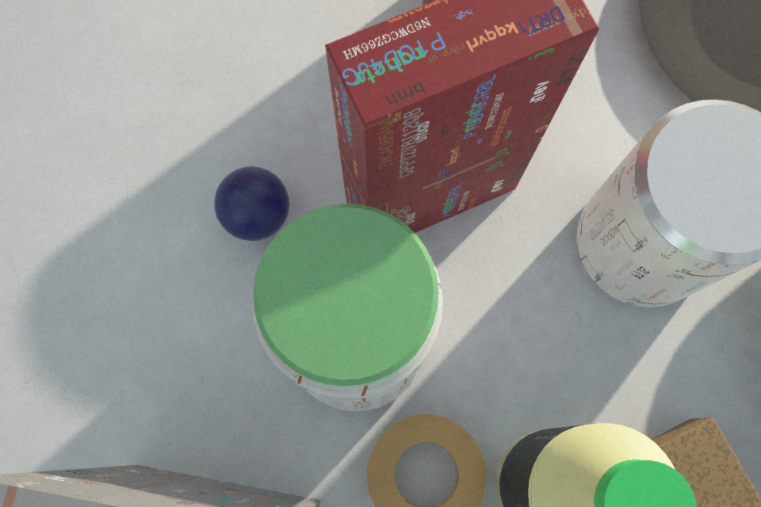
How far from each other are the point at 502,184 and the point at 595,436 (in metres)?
0.163

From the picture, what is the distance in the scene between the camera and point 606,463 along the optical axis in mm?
280

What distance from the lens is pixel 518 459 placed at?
36.0cm

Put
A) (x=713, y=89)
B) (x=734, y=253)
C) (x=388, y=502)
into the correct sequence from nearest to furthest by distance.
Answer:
(x=734, y=253) → (x=388, y=502) → (x=713, y=89)

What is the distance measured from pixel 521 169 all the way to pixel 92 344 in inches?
9.70

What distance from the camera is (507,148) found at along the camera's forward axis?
1.189ft

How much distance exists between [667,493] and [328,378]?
0.119 m

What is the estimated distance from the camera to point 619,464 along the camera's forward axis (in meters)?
0.267

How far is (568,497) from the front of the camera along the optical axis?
28.5cm

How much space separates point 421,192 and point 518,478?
5.33 inches

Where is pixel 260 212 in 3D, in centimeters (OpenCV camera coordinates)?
(-6.2, -2.1, 40.5)

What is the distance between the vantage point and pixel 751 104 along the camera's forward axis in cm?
44.6

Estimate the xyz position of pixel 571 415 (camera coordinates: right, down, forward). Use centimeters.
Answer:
(10.0, 8.5, 41.6)

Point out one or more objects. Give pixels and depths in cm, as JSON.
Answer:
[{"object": "can", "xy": [678, 207], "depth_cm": 32.8}, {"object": "box", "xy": [451, 101], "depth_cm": 27.8}]

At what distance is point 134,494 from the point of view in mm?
275

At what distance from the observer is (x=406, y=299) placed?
11.26 inches

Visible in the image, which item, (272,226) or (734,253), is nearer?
(734,253)

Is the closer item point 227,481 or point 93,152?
point 227,481
